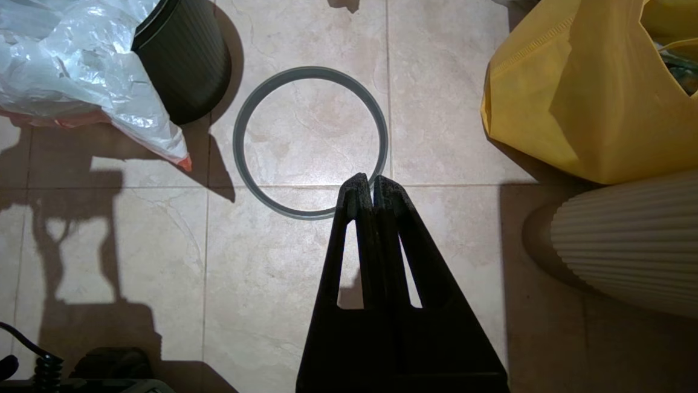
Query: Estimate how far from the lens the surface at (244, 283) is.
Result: 24.6 inches
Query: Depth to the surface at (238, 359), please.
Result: 23.9 inches
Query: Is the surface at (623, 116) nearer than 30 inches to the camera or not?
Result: yes
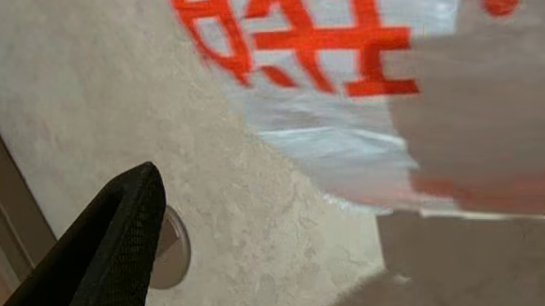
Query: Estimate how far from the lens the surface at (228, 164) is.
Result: 14.3 inches
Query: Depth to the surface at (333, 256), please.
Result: 13.1 inches
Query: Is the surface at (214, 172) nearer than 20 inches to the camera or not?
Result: yes
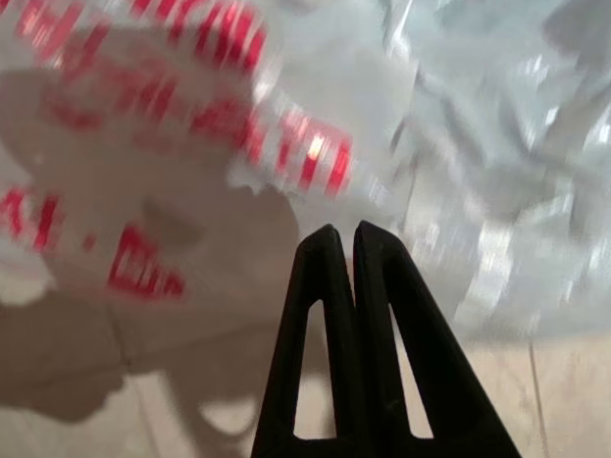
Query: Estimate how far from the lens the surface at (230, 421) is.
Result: 20.3 inches
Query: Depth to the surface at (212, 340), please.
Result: 19.8 inches
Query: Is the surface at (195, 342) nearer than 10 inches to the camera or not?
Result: no
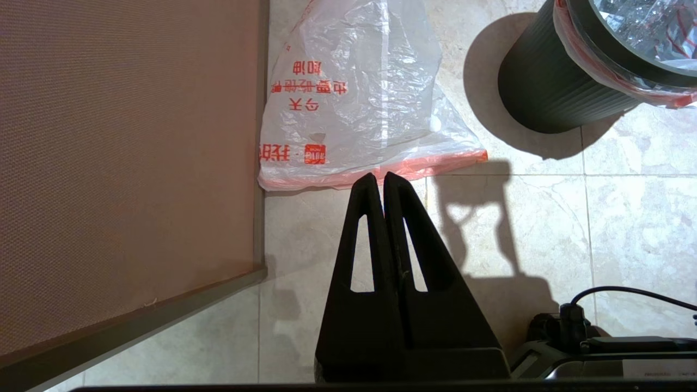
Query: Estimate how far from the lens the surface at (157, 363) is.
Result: 24.6 inches
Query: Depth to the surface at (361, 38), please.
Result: 22.0 inches
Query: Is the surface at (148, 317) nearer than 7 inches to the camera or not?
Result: no
